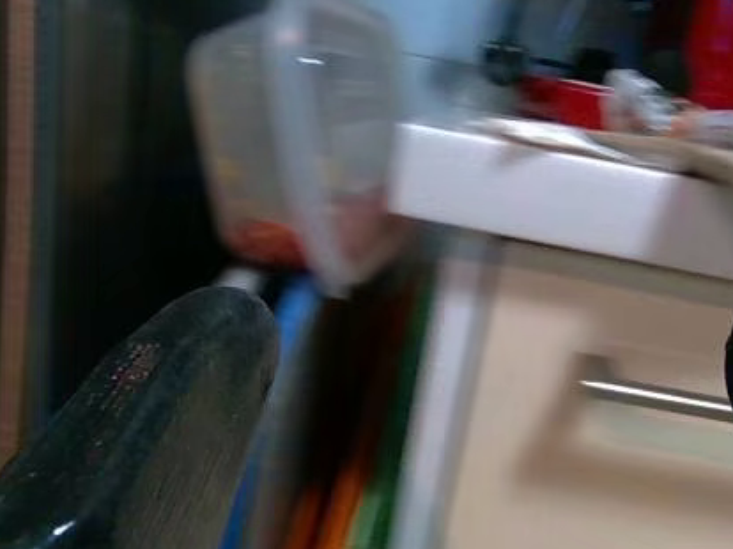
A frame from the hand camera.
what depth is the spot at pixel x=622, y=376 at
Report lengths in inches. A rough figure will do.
I'd estimate 12 in.
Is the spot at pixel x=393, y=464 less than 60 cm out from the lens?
Yes.
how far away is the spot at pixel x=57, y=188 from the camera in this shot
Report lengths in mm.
Depth: 320 mm.
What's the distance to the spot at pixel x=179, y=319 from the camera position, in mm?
The camera is 85 mm from the spot at pixel x=179, y=319.
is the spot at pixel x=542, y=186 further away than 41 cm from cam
No.
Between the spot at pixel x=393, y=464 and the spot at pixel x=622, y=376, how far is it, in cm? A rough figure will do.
It comes to 12 cm.
